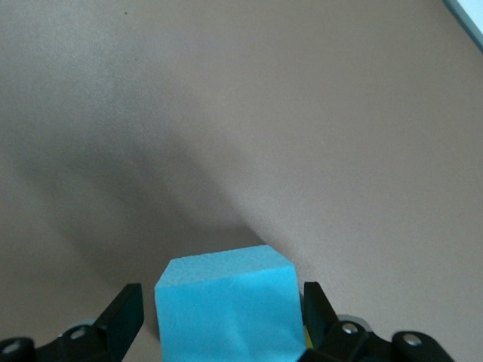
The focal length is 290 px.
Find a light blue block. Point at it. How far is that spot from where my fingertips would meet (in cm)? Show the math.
Where the fingertips would meet: pixel (224, 288), depth ~ 16.4 cm
Light blue block: pixel (229, 305), depth ~ 11.7 cm
Forward = object depth - fingertip depth = 11.7 - 16.4 = -4.7 cm
Right of the fingertips ~ 0.5 cm
Down from the fingertips ~ -1.0 cm
Distance = sqrt(forward**2 + right**2 + down**2) = sqrt((-4.7)**2 + 0.5**2 + (-1.0)**2) = 4.8 cm
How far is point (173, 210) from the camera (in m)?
0.18
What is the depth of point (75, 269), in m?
0.17
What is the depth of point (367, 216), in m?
0.19
